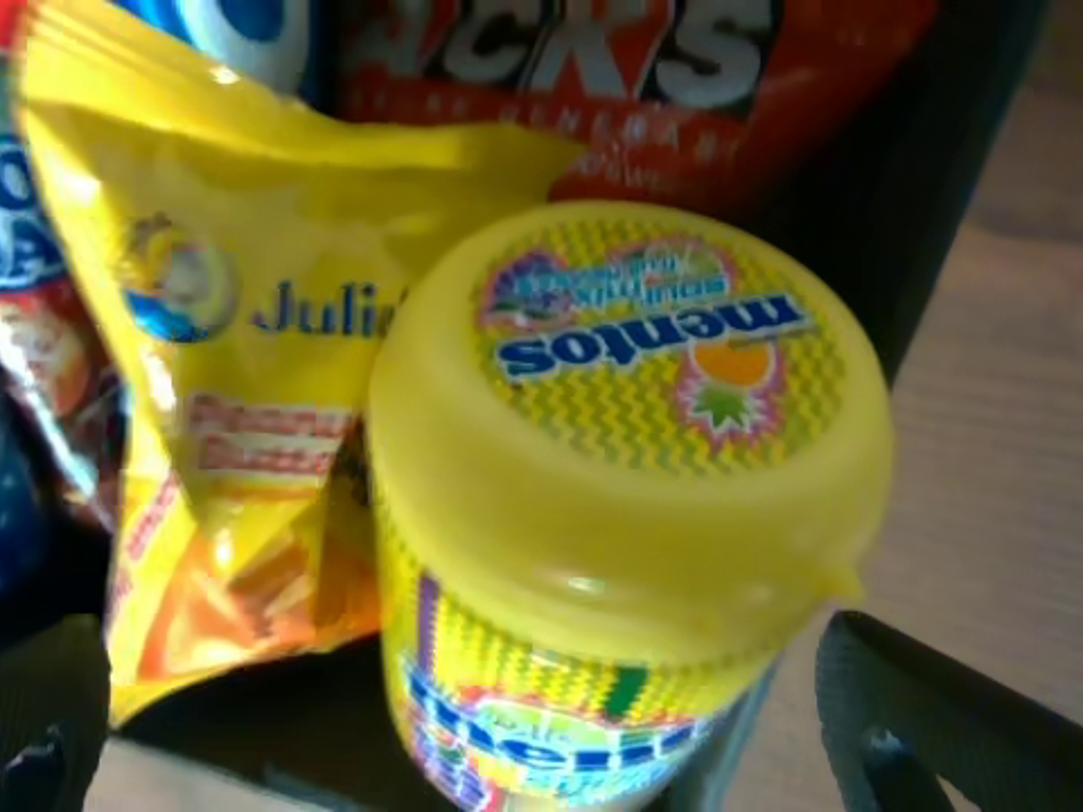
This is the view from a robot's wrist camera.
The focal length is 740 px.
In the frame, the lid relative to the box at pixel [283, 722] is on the right.
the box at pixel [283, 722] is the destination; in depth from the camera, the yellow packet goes farther
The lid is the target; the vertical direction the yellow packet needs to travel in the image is down.
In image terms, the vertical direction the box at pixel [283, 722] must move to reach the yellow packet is up.
